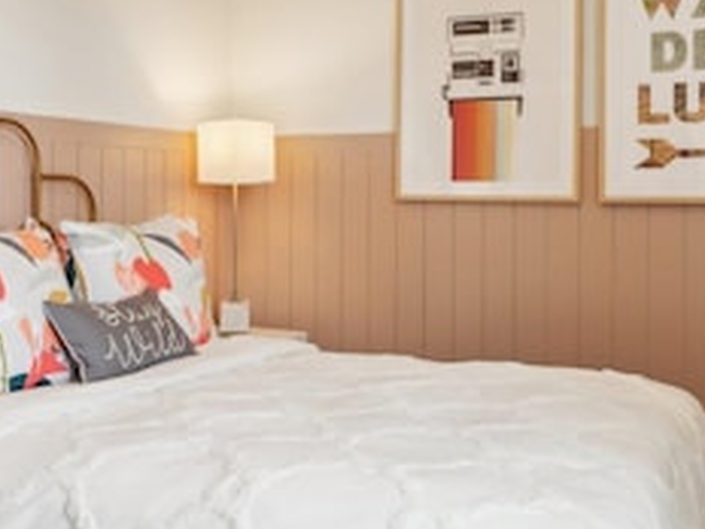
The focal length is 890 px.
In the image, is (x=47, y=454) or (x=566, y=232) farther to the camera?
(x=566, y=232)

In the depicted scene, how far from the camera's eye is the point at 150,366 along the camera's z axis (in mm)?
2408

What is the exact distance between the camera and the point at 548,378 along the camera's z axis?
2382 mm

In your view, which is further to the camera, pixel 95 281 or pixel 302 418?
pixel 95 281

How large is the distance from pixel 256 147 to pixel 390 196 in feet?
1.89

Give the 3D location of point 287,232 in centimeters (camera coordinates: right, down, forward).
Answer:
(-28, -15, 381)

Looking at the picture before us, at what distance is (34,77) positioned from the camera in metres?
2.92

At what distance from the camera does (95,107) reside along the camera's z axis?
3.19m

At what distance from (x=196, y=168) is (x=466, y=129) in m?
1.13

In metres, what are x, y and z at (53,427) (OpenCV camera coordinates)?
(-0.61, 0.33, 1.87)

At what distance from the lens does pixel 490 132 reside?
3.40 metres

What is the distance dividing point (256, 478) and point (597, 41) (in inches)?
90.6

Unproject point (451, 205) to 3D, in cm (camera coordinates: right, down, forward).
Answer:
(39, -24, 350)

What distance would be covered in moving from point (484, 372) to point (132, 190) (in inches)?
62.9

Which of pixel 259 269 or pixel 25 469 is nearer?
pixel 25 469

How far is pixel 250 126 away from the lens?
3585mm

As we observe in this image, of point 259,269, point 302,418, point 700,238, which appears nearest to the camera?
point 302,418

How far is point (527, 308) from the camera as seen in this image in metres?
3.39

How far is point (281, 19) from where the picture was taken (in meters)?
3.77

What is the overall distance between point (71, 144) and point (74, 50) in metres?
0.33

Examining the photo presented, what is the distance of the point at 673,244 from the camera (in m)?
3.15

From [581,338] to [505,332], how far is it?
0.94 ft

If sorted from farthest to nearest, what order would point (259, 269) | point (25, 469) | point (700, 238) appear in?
point (259, 269) → point (700, 238) → point (25, 469)
